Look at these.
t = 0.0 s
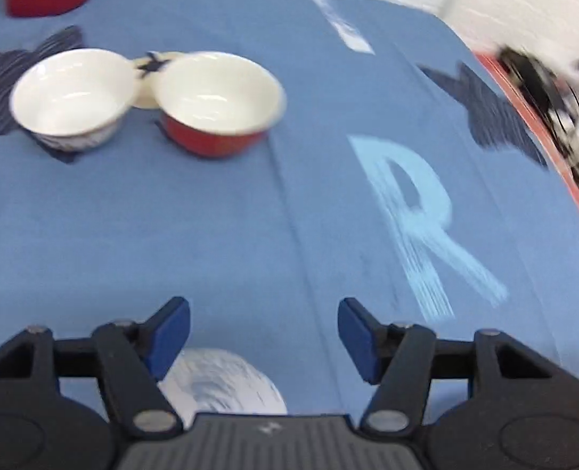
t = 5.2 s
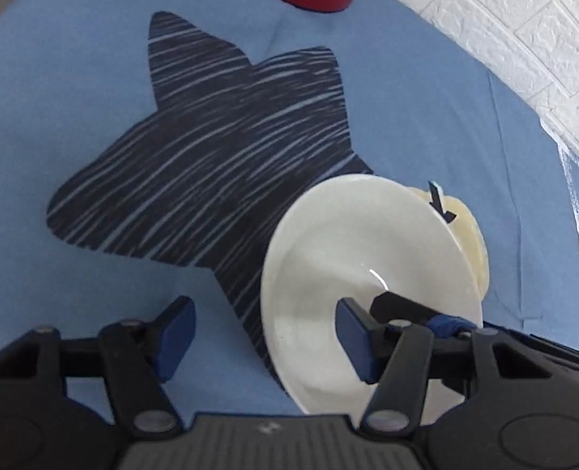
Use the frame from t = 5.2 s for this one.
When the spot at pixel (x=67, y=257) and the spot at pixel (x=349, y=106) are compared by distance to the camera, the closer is the spot at pixel (x=67, y=257).
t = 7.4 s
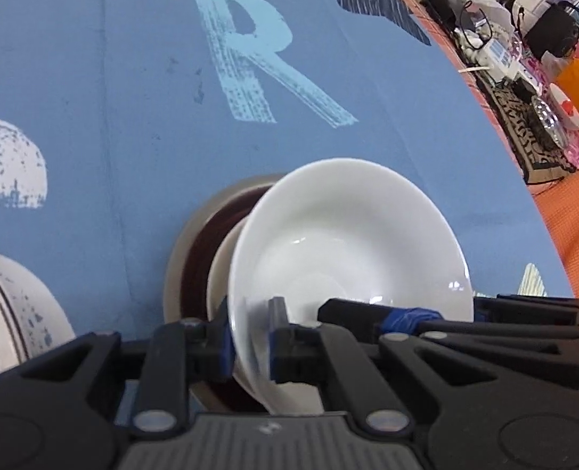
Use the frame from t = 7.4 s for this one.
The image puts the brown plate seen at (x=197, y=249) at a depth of 18 cm.
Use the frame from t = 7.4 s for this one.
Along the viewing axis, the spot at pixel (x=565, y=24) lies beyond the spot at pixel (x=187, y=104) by 74 cm.
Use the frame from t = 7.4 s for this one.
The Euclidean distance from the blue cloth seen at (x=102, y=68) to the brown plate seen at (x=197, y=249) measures 18 cm.
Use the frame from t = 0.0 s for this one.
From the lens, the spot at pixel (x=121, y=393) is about 7 cm away.
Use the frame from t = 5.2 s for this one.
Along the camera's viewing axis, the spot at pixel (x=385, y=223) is 18 cm out.
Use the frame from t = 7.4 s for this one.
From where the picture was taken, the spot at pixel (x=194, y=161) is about 25 cm away.
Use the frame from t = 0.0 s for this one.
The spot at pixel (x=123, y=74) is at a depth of 31 cm.
